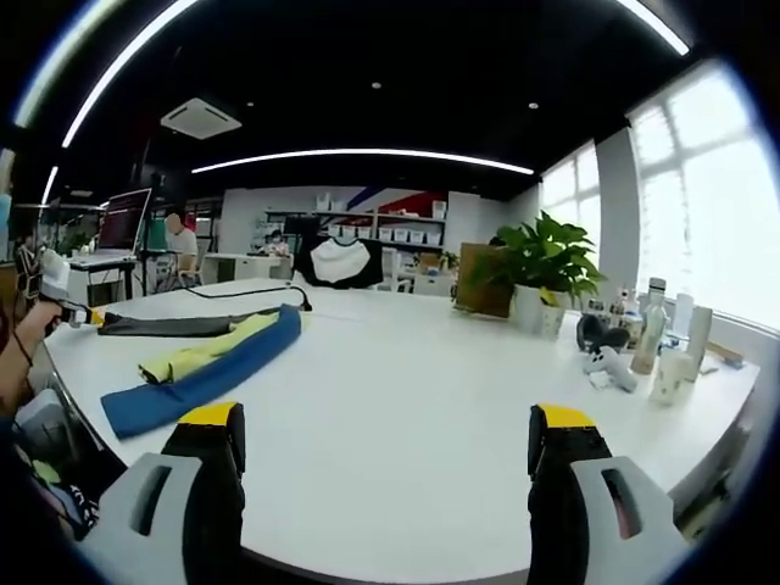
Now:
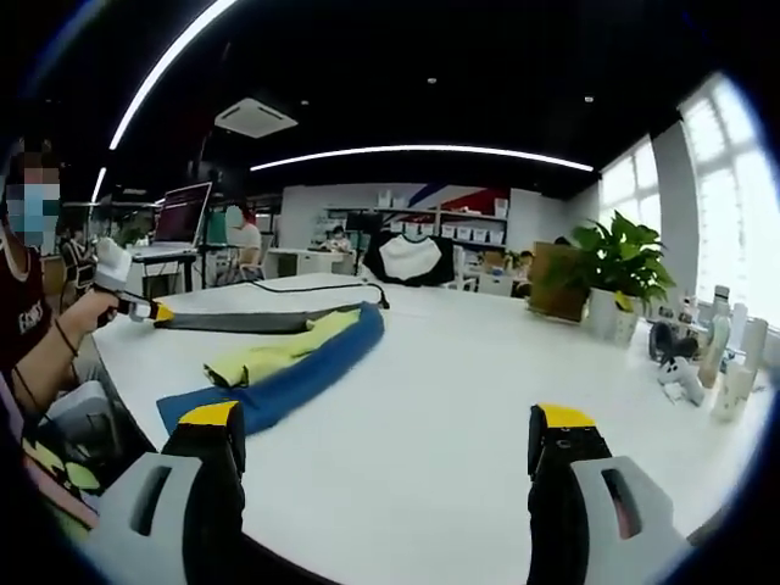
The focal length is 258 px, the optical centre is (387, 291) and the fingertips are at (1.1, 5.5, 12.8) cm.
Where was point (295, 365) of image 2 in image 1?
[212, 363]
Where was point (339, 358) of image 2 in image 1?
[254, 357]
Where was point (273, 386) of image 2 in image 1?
[195, 383]
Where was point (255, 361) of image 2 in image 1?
[179, 360]
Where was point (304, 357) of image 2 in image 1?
[221, 356]
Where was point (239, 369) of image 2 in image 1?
[166, 368]
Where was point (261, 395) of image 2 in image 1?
[185, 390]
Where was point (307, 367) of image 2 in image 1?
[225, 365]
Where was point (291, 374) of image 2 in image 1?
[209, 372]
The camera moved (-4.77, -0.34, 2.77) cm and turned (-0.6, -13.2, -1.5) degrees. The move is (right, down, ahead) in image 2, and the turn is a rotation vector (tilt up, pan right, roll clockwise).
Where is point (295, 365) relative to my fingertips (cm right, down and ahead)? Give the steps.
Match in image 1: (212, 363)
Lens distortion: too large to triangulate
Depth ≈ 27.1 cm
Right of the camera ≈ -10.4 cm
Down from the camera ≈ 8.4 cm
From the fingertips = (right, down, depth) - fingertips = (-10.4, 8.4, 27.1) - (1.1, 5.5, 12.8) = (-11.5, 2.9, 14.3) cm
Is that point where the fingertips would close? no
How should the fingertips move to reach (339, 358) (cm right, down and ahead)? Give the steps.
Match in image 1: (254, 357)
Lens distortion: too large to triangulate
Depth ≈ 31.6 cm
Right of the camera ≈ -6.1 cm
Down from the camera ≈ 8.6 cm
From the fingertips = (right, down, depth) - fingertips = (-6.1, 8.6, 31.6) - (1.1, 5.5, 12.8) = (-7.2, 3.1, 18.8) cm
Is that point where the fingertips would close? no
